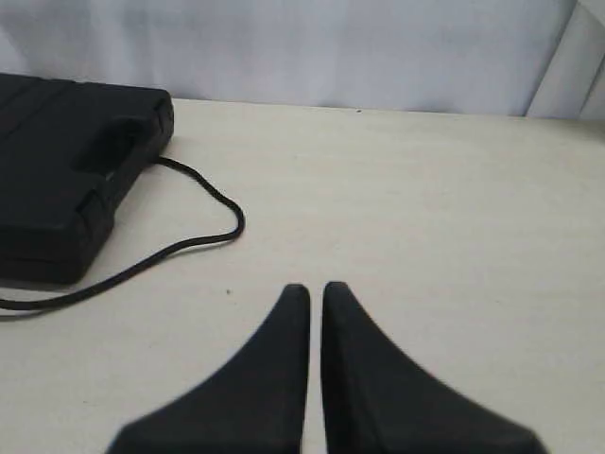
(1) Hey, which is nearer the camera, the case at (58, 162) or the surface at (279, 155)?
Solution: the case at (58, 162)
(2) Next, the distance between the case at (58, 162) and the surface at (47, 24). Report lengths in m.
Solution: 0.340m
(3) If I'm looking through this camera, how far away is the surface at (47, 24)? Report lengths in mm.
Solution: 640mm
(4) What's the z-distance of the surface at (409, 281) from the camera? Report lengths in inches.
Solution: 16.0in
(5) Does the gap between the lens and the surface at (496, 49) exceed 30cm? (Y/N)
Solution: Y
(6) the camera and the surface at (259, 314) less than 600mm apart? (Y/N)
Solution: Y
